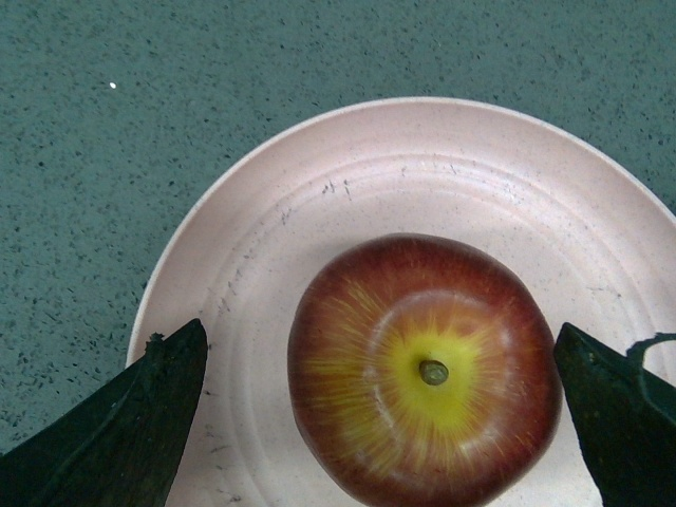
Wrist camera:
**Question:** Relative to my gripper, is the plate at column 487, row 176 on the left or the right?
**Answer:** Right

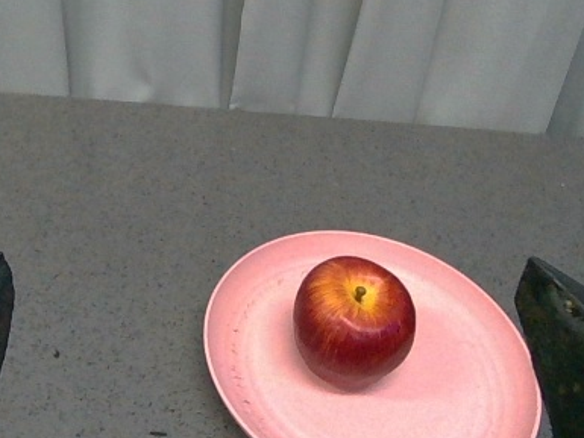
**Question:** Relative to my gripper, is the apple on the left or the right?
**Answer:** Right

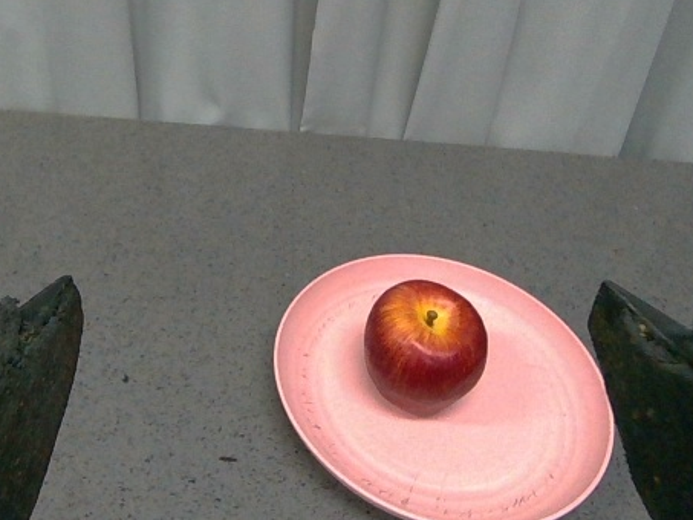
**Question:** Relative to my gripper, is the apple on the left or the right?
**Answer:** Right

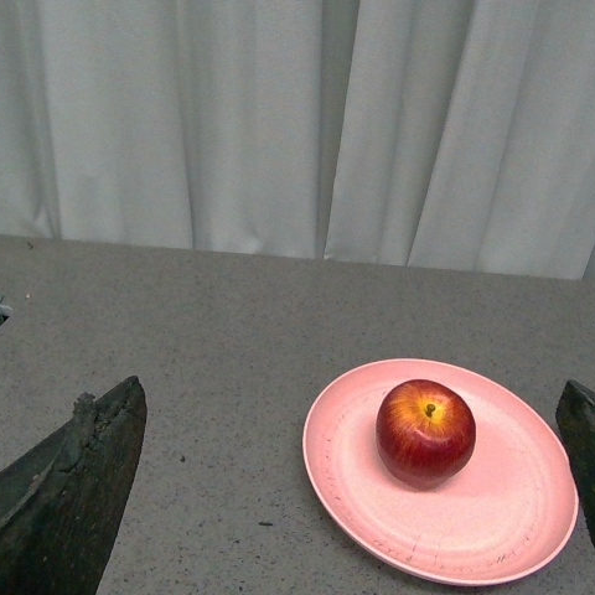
**Question:** Relative to my gripper, is the apple on the left or the right?
**Answer:** Right

